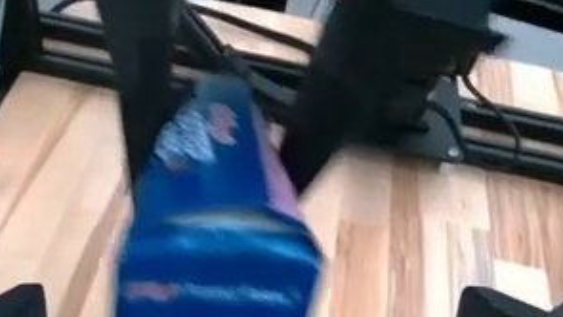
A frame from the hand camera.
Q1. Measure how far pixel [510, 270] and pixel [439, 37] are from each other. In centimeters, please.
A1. Roughly 43.2 centimeters.

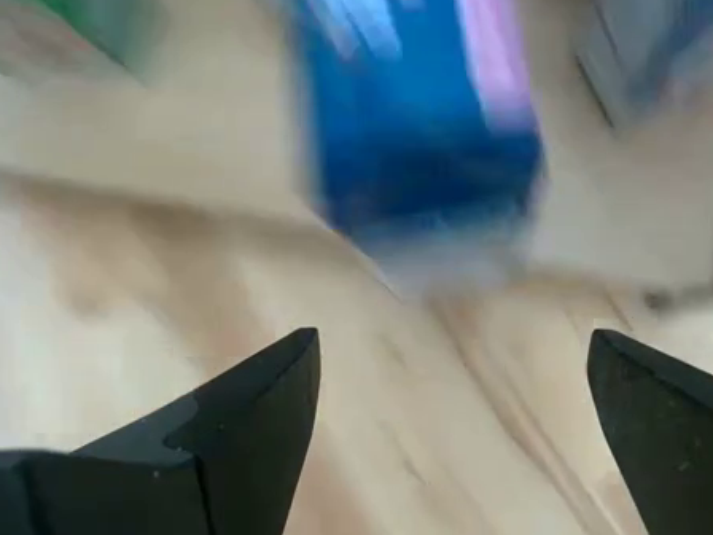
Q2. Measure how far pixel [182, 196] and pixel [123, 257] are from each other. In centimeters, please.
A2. Roughly 7.6 centimeters.

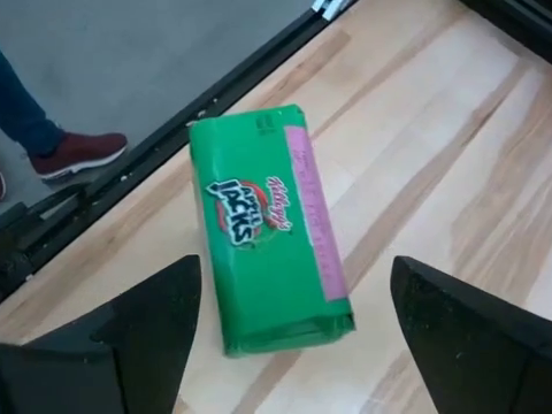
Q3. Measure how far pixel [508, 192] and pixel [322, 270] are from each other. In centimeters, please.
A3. Roughly 22.9 centimeters.

